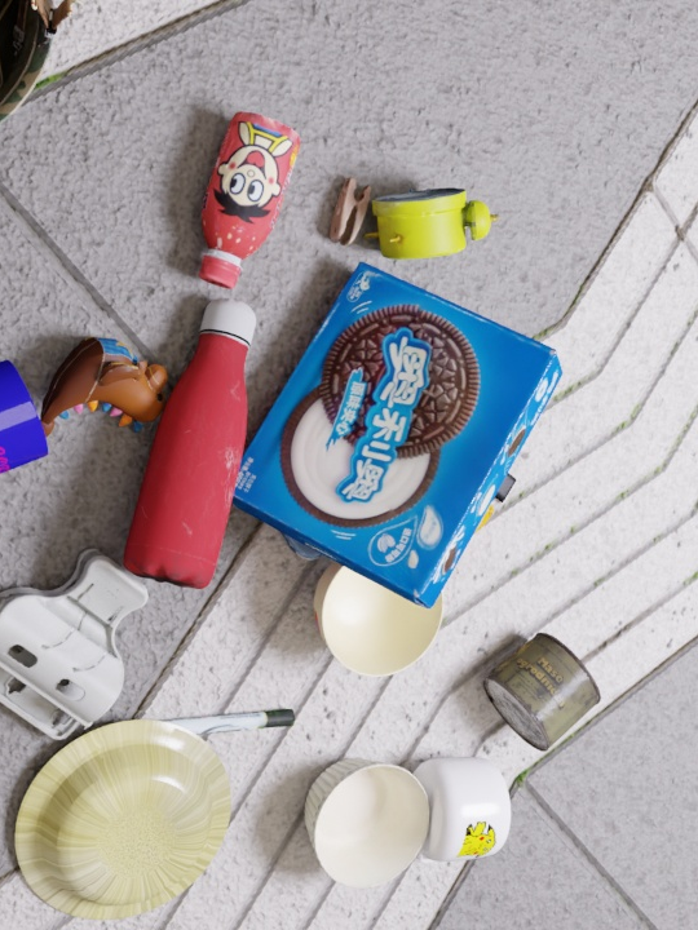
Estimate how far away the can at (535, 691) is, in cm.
114.8
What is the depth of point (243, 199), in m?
0.942
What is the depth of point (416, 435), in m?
0.970
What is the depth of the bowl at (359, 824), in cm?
108.9
